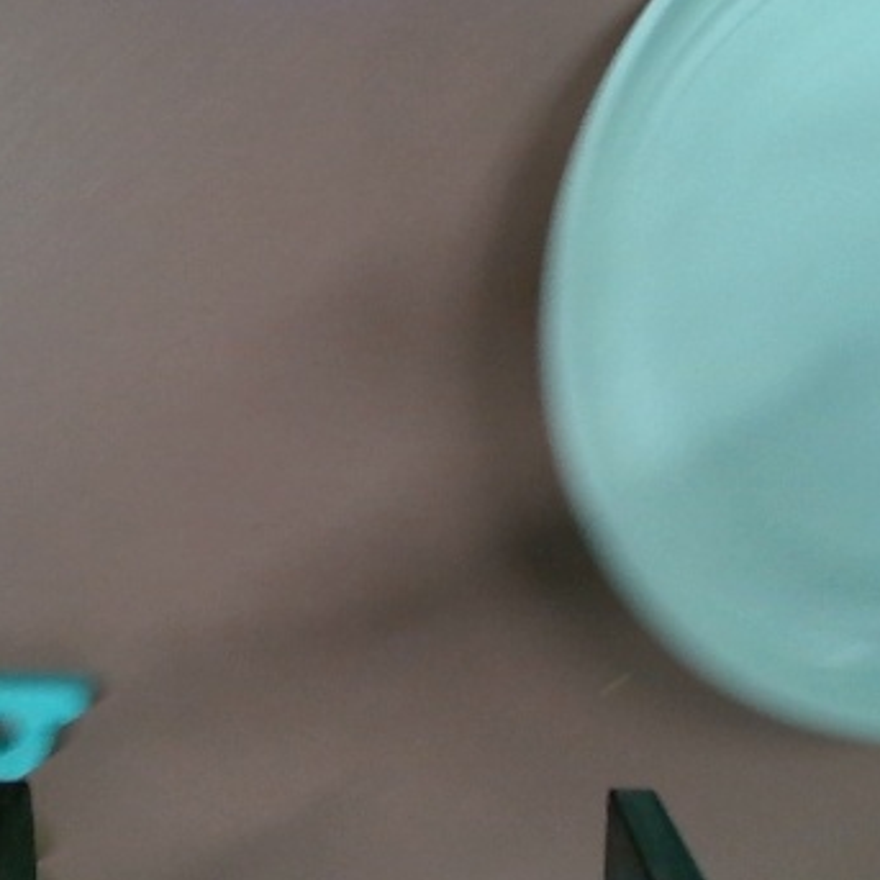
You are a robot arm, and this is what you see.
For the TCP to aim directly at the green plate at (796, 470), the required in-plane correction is 10.6 cm to the right and 4.7 cm up.
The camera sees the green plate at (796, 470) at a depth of 23.1 cm.
